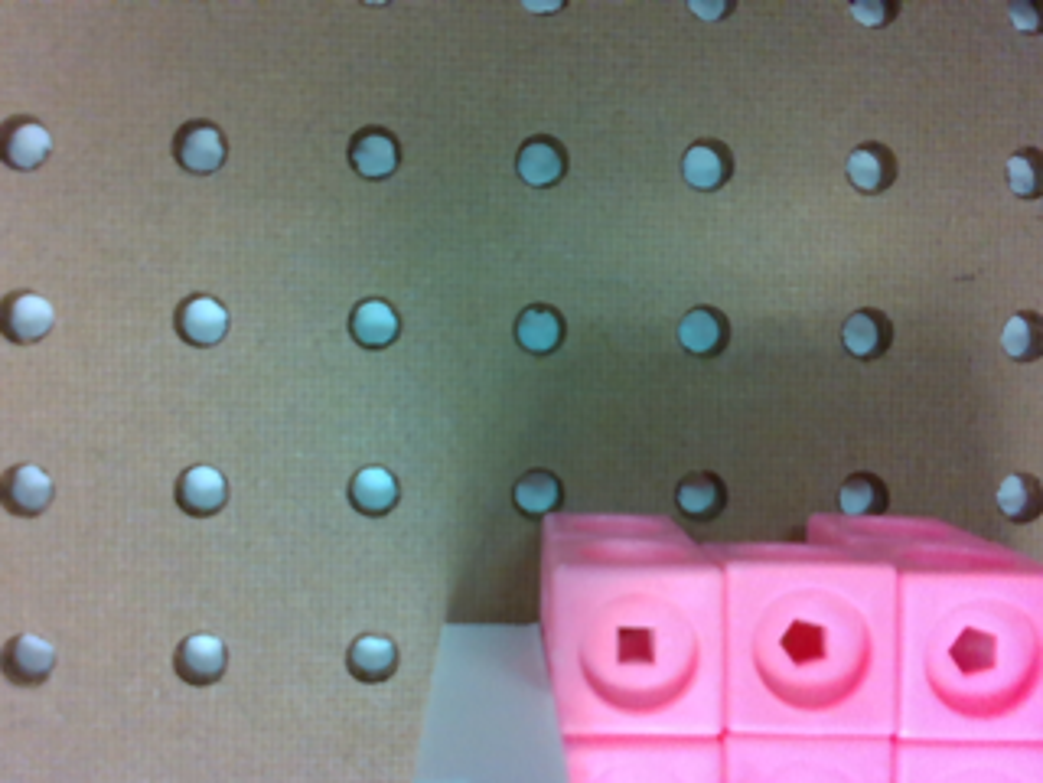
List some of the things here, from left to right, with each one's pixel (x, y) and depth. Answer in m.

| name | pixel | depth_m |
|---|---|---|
| white plastic part | [30, 145] | 0.149 |
| white plastic part | [30, 318] | 0.150 |
| white plastic part | [30, 487] | 0.151 |
| white plastic part | [34, 657] | 0.152 |
| white plastic part | [200, 151] | 0.151 |
| white plastic part | [203, 321] | 0.152 |
| white plastic part | [203, 491] | 0.152 |
| white plastic part | [373, 491] | 0.154 |
| white plastic part | [373, 154] | 0.153 |
| white plastic part | [376, 324] | 0.153 |
| white plastic part | [539, 164] | 0.154 |
| white plastic part | [539, 491] | 0.157 |
| white plastic part | [539, 331] | 0.155 |

